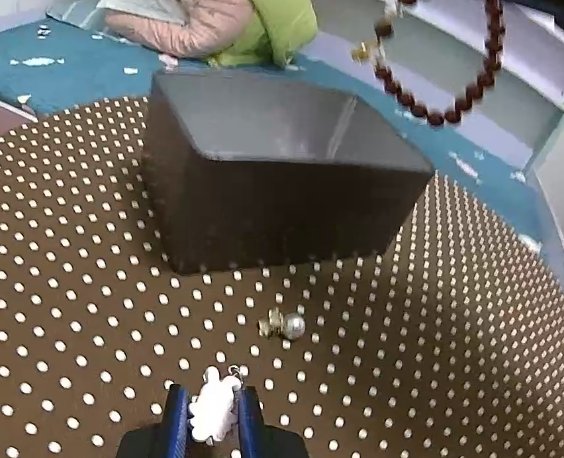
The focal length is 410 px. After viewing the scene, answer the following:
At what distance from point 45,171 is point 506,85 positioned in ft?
5.542

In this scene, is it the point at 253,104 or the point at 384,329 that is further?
the point at 253,104

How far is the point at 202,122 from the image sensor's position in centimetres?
24.3

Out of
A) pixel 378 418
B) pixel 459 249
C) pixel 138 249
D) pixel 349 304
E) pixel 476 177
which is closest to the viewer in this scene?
pixel 378 418

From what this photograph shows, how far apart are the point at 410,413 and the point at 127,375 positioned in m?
0.135

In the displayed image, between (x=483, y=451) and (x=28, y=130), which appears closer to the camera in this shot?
(x=483, y=451)

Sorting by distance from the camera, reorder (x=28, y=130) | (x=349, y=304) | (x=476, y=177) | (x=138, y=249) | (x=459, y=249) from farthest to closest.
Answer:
(x=476, y=177) > (x=459, y=249) > (x=28, y=130) > (x=349, y=304) > (x=138, y=249)

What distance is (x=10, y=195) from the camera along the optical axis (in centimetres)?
19.4

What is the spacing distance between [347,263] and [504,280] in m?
0.159

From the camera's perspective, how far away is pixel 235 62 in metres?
1.292

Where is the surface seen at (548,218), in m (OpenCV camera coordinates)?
(0.962, -0.079, 1.234)

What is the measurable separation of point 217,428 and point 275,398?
46 mm

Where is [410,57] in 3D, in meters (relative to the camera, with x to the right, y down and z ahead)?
(0.547, -0.713, 1.520)

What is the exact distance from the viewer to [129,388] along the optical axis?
0.462 feet

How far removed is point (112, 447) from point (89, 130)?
0.225m

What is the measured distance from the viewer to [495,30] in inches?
5.14

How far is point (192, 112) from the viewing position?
0.235m

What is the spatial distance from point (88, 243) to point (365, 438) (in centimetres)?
16.2

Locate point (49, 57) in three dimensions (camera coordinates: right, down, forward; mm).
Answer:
(-663, -551, 1007)

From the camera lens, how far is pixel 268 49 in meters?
1.339

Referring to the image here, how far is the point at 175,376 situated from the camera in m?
0.151

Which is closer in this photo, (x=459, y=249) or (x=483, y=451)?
(x=483, y=451)

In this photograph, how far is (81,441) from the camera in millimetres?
117
